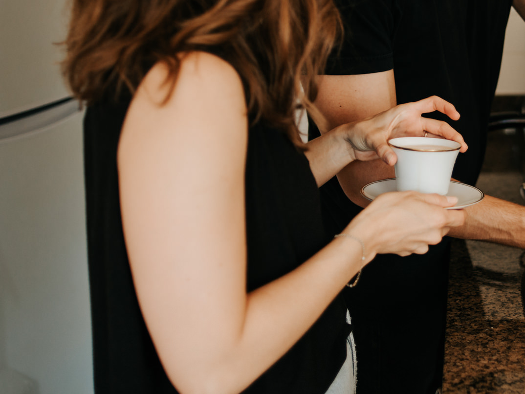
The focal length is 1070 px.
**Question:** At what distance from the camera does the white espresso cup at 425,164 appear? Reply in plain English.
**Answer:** 113.1 cm or so.

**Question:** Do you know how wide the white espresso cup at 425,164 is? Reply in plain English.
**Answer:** 6.7 cm

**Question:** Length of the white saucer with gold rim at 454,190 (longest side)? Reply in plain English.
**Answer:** I make the white saucer with gold rim at 454,190 about 13.9 cm.

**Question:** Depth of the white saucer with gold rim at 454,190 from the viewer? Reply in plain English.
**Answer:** About 122.1 cm.

